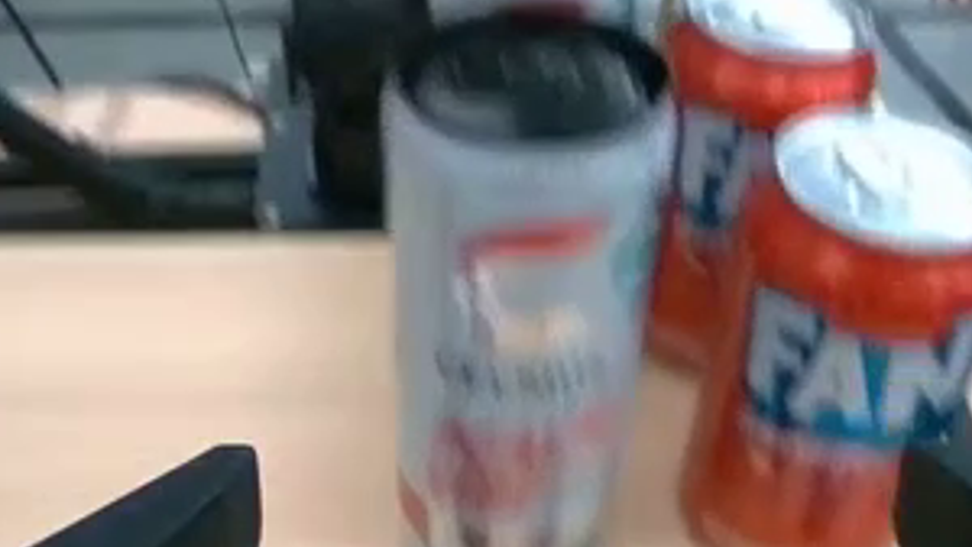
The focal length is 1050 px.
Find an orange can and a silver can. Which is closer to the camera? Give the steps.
Orange can: pixel (856, 360), depth ≈ 24.2 cm
Silver can: pixel (516, 328), depth ≈ 21.7 cm
Depths: 21.7 < 24.2
Closer to the camera: silver can
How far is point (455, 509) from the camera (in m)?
0.259
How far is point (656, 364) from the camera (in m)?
0.373
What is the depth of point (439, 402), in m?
0.238
